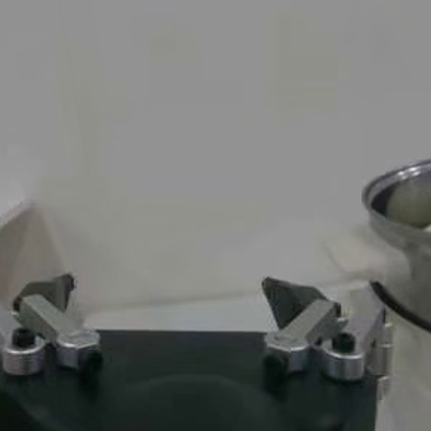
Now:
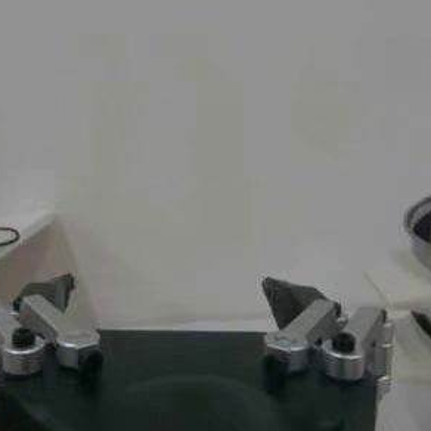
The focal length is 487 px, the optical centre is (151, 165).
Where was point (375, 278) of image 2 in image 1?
[333, 249]
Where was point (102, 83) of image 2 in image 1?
[75, 69]
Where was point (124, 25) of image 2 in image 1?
[95, 11]
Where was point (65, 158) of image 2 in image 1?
[41, 145]
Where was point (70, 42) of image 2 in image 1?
[42, 29]
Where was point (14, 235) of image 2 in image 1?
out of view
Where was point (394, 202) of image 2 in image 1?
[362, 180]
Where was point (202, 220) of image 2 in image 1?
[177, 202]
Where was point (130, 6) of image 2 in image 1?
out of view
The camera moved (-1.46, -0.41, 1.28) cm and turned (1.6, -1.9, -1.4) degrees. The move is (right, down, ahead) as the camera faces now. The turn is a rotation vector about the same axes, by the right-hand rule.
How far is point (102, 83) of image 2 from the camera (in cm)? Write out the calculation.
In image 1: (75, 69)
Lens distortion: small
Corrected for the turn = (75, 69) rotated by (-1.6, 1.9, 1.4) degrees = (94, 82)
Disparity in x = 94 - 102 = -8 px, too small to triangulate
Depth ≈ 75.9 cm
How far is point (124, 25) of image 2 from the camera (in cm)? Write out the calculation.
In image 1: (95, 11)
Lens distortion: small
Corrected for the turn = (95, 11) rotated by (-1.6, 1.9, 1.4) degrees = (115, 25)
Disparity in x = 115 - 124 = -9 px, too small to triangulate
Depth ≈ 74.2 cm
